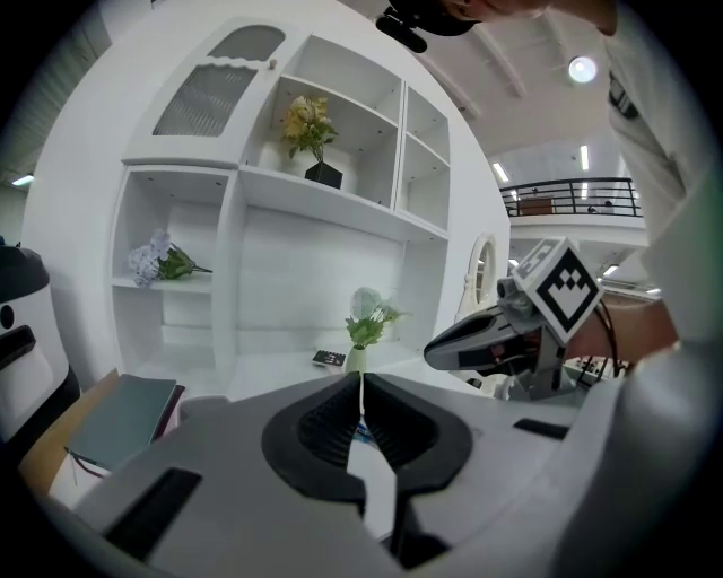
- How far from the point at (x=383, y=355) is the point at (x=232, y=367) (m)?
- I get 0.525 metres.
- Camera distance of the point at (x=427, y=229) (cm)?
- It's about 53.7 centimetres away.
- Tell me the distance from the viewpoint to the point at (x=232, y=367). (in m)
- Approximately 0.383 metres.
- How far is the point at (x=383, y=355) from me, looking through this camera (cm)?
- 65.1 centimetres.
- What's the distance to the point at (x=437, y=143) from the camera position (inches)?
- Looks like 24.3 inches.
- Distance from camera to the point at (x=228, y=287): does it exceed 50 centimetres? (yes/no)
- No
